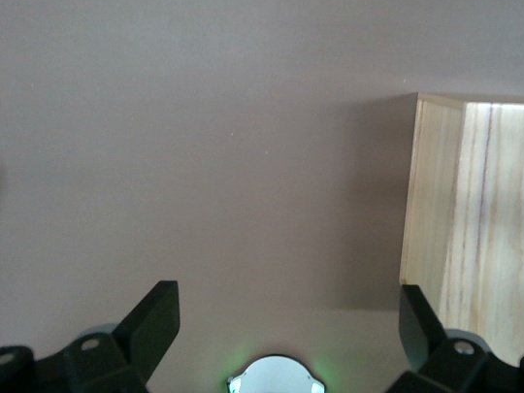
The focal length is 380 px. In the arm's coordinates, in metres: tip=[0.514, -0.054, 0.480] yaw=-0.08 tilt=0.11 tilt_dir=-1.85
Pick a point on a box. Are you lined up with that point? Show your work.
Box: pixel (514, 258)
Going straight down, the gripper lands at: (313, 146)
Error right in the picture: about 0.249 m
Error up in the picture: about -0.114 m
Picture right, in the arm's axes = (cos(yaw), sin(yaw)) = (cos(-0.08), sin(-0.08)) = (0.997, -0.080)
Picture up, in the arm's axes = (-sin(yaw), cos(yaw)) = (0.080, 0.997)
Move = error right * picture right + error up * picture up = 0.249 * (0.997, -0.080) + (-0.114) * (0.080, 0.997) = (0.239, -0.134) m
Target = tip + move = (0.514, -0.054) + (0.239, -0.134) = (0.753, -0.188) m
Length of the move = sqrt(0.239^2 + (-0.134)^2) = 0.274 m
Lined up (within 0.02 m)? 0.274 >= 0.02, so no
